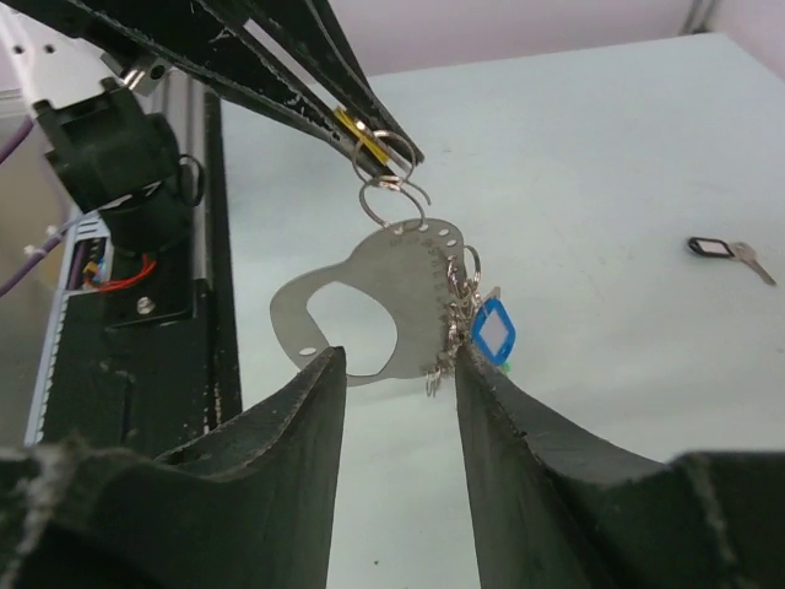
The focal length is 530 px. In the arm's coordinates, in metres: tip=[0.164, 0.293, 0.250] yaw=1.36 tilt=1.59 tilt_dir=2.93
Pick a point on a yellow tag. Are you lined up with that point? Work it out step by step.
Yellow tag: pixel (342, 115)
Going straight down, the gripper lands at: (402, 567)
Offset right in the picture ~ -0.017 m
Offset up in the picture ~ 0.054 m
Picture right, in the arm's axes = (cos(yaw), sin(yaw)) = (cos(1.36), sin(1.36)) = (0.209, 0.978)
Picture up, in the arm's axes = (-sin(yaw), cos(yaw)) = (-0.978, 0.209)
Move = offset right * picture right + offset up * picture up = -0.017 * (0.209, 0.978) + 0.054 * (-0.978, 0.209) = (-0.056, -0.005) m
Goal = tip + move = (0.164, 0.293) + (-0.056, -0.005) = (0.108, 0.288) m
Length of the move = sqrt((-0.056)**2 + (-0.005)**2) = 0.056 m
Lined up (within 0.02 m)? 0.056 >= 0.02, so no
